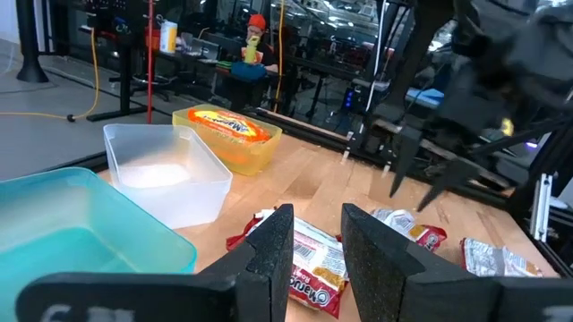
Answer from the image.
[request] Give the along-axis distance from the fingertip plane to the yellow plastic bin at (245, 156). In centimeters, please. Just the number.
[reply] 38.2
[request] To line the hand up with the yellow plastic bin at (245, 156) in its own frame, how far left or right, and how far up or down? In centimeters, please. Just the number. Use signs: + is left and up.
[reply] [+8.7, -10.4]
